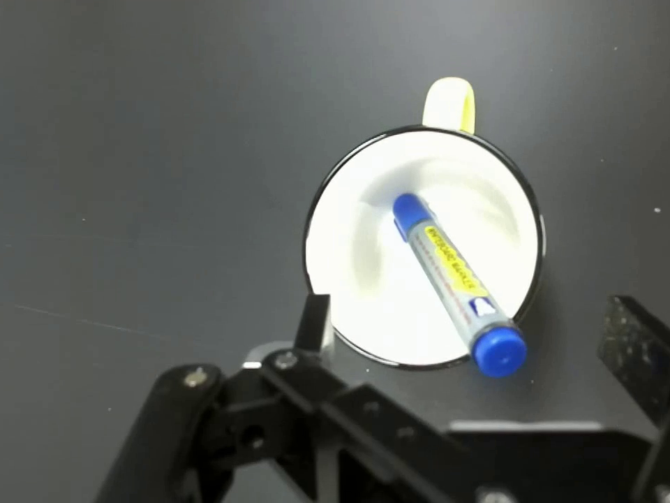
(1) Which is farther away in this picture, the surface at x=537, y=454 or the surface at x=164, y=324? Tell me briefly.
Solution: Probably the surface at x=164, y=324.
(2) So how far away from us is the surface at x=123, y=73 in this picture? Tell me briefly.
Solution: Close to 14 in.
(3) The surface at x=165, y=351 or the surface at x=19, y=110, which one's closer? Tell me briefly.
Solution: The surface at x=165, y=351 is the nearer one.
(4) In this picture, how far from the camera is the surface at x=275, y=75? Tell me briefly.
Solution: Estimated at 13 in.
